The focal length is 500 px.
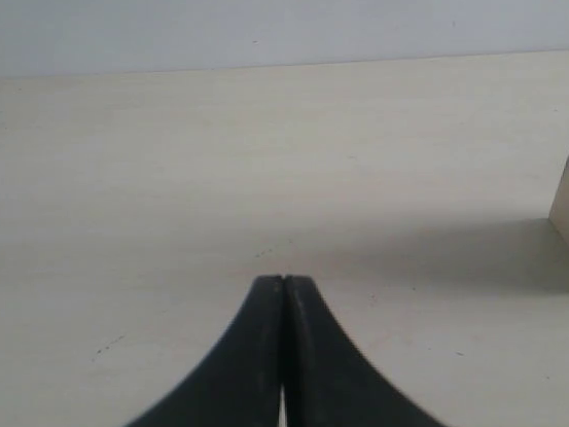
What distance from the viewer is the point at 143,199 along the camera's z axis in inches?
17.62

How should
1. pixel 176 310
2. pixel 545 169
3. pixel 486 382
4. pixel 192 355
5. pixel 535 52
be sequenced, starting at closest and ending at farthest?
pixel 486 382 < pixel 192 355 < pixel 176 310 < pixel 545 169 < pixel 535 52

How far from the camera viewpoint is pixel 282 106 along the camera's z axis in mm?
576

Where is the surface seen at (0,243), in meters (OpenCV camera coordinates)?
(-0.227, 0.023, 0.411)

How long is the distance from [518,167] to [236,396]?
451 millimetres

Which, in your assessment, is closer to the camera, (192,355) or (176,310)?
(192,355)

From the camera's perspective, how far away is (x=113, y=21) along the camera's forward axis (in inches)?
24.49

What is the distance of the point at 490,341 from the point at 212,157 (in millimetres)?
296

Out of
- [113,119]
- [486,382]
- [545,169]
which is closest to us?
[486,382]

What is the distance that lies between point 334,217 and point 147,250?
0.151 meters

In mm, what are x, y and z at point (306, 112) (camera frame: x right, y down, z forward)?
(24, -113, 560)

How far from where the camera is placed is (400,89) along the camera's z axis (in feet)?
1.952

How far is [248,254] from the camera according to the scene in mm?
387

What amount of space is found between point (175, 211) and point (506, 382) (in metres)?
0.275

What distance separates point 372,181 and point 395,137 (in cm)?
8.3

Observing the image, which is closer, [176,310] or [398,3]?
[176,310]

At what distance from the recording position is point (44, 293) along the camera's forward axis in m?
0.367

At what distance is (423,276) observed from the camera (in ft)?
1.190

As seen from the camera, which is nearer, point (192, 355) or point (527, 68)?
point (192, 355)

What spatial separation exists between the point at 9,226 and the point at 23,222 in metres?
0.010

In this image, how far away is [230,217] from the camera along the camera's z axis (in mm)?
422

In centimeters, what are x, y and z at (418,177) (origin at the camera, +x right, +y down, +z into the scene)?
(12.0, -3.3, 45.5)

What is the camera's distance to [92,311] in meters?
0.352
